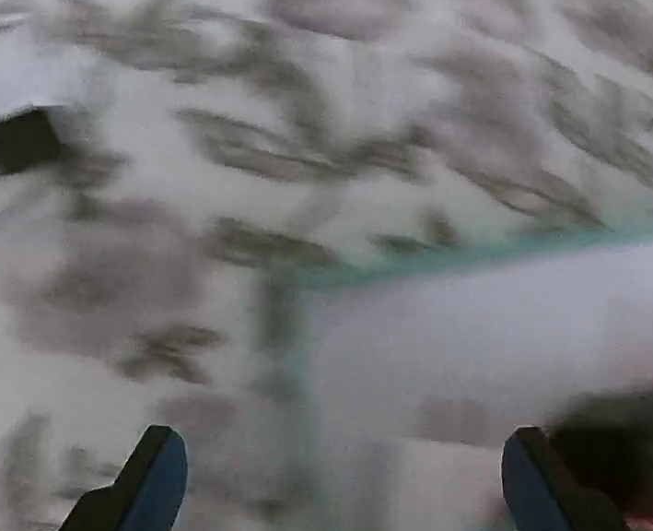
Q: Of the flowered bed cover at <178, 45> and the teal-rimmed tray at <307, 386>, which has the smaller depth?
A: Looks like the teal-rimmed tray.
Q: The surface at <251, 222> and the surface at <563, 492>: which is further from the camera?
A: The surface at <251, 222>, I'd say.
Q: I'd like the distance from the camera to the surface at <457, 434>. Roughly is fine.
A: Estimated at 7 inches.
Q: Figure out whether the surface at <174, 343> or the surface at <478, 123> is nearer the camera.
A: The surface at <174, 343> is closer to the camera.
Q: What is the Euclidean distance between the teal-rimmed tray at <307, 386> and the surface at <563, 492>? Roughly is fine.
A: 4 inches
